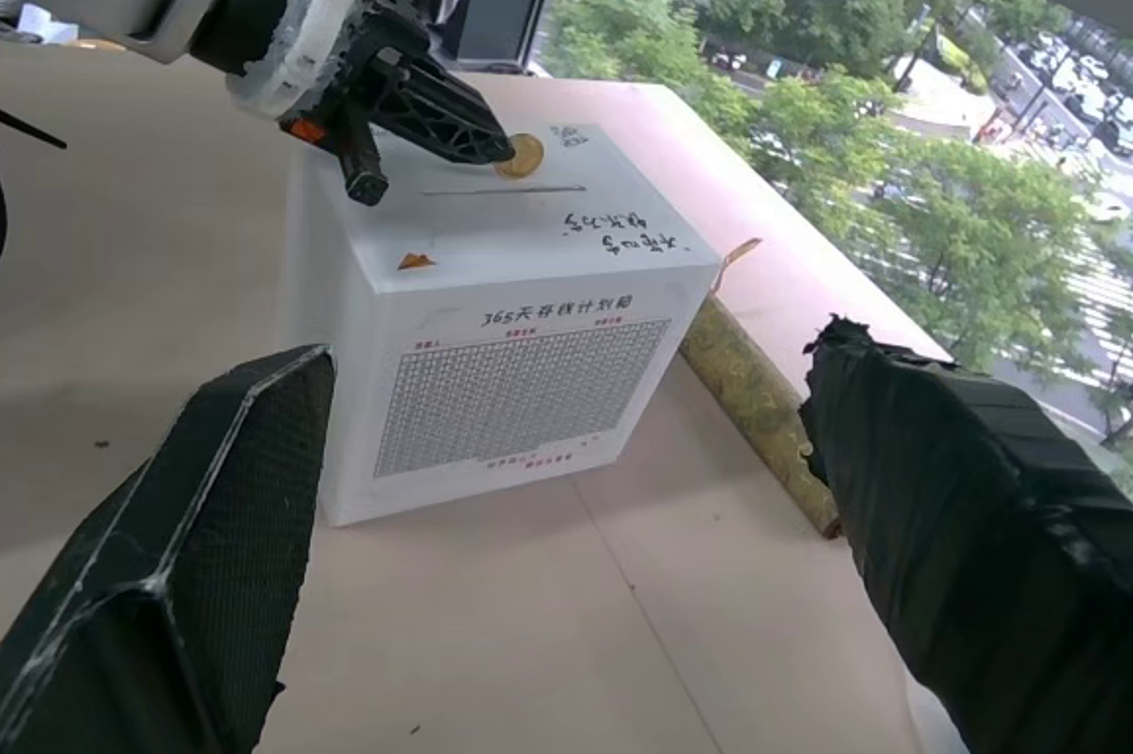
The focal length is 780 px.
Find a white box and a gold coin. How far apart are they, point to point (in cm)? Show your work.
White box: at (503, 364), depth: about 34.4 cm
Gold coin: at (531, 148), depth: about 37.1 cm
Offset across the image: about 10.2 cm
Depth offset = 37.1 - 34.4 = 2.7 cm
Total distance = sqrt(offset across the image^2 + depth offset^2) = sqrt(10.2^2 + 2.7^2) = 10.6 cm
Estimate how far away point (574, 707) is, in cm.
32.1
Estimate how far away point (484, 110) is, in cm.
33.4
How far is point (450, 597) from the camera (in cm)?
34.3
